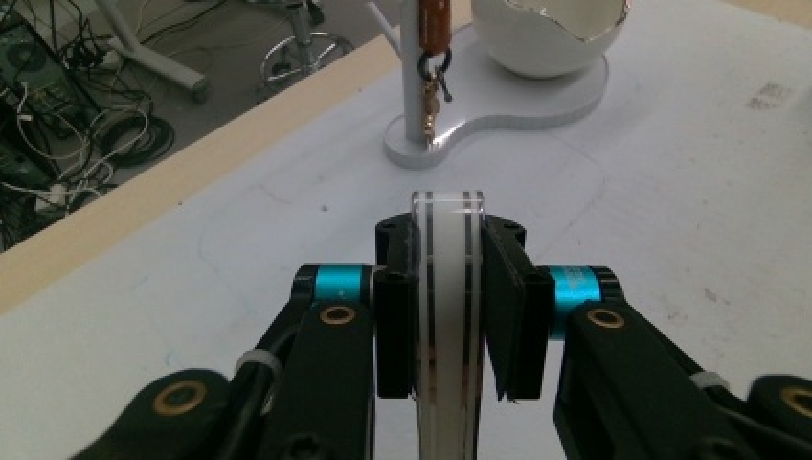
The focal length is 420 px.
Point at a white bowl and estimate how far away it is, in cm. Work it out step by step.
Location: (544, 37)
Endpoints: (481, 39), (613, 39)
Apparent size = 613 - 481 = 132 px
Physical size: about 10.9 cm
Distance = focal length * physical size / apparent size = 420 * 10.9 / 132 = 34.7 cm
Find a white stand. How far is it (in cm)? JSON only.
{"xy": [508, 100], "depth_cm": 37.8}
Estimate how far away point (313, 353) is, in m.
0.062
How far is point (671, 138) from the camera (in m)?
0.362
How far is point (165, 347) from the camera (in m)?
0.276
